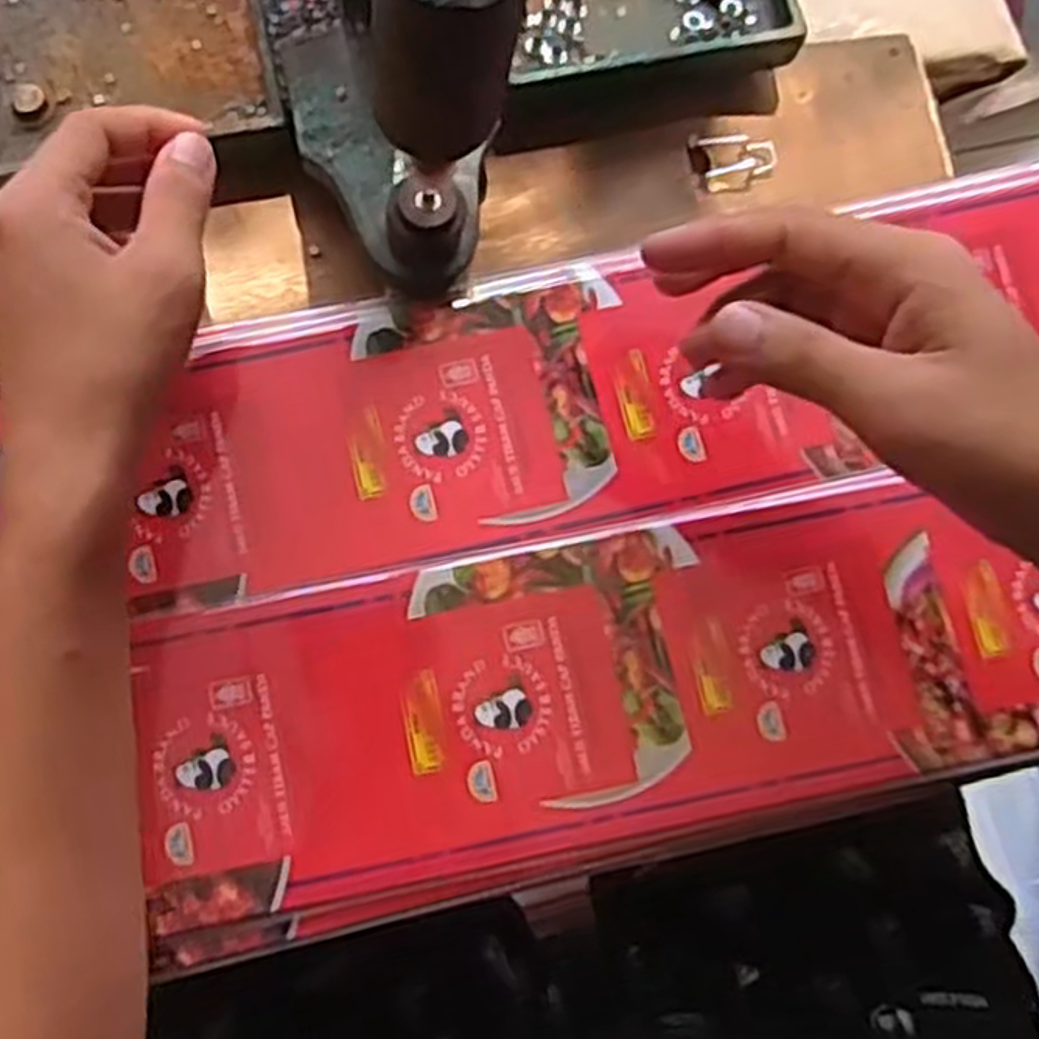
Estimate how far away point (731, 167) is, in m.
0.468
